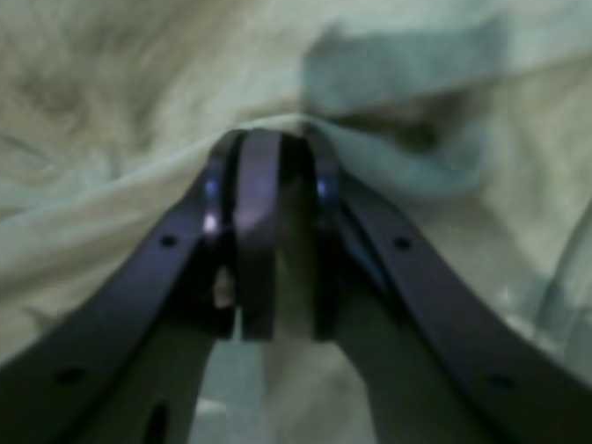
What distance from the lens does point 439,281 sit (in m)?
0.07

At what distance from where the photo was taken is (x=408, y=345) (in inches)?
2.76

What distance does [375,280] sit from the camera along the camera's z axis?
79 millimetres

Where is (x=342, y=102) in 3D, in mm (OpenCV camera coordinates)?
(11, -29, 116)

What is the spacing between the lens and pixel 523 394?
5.6 cm

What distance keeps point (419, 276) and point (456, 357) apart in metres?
0.02

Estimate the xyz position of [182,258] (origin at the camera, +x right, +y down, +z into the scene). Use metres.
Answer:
(-0.018, 0.006, 0.078)

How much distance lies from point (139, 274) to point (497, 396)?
5.2 centimetres

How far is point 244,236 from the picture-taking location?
88 millimetres

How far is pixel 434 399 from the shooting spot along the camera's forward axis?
6.3 cm

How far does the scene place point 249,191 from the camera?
0.09 metres

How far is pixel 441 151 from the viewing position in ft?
0.40

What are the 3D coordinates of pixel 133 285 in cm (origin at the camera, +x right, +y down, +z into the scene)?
(-2.5, 1.0, 7.3)

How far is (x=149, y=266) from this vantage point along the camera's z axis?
0.08 meters
